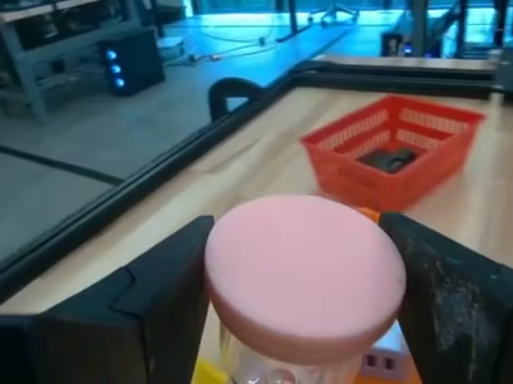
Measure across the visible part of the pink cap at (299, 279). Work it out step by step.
Actual span ≈ 4.1 cm
Edge pixels: (207, 279), (404, 279)
Apparent span = 404 - 207 = 197 px
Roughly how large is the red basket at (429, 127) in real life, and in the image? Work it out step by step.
Actual span ≈ 17.2 cm
Edge pixels: (321, 188), (480, 113)
Apparent span = sqrt((480 - 321)^2 + (188 - 113)^2) = 176 px
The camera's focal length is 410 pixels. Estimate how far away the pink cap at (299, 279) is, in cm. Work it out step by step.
Depth = focal length * actual span / apparent span = 410 * 4.1 / 197 = 8.5 cm
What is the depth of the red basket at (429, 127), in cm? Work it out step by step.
Depth = focal length * actual span / apparent span = 410 * 17.2 / 176 = 40.1 cm
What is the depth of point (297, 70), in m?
0.726
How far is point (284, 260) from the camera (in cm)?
8.8
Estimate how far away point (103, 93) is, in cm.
391.3
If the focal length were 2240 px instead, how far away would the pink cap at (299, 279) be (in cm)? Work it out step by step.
Depth = focal length * actual span / apparent span = 2240 * 4.1 / 197 = 46.6 cm
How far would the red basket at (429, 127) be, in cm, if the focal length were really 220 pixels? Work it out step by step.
Depth = focal length * actual span / apparent span = 220 * 17.2 / 176 = 21.5 cm
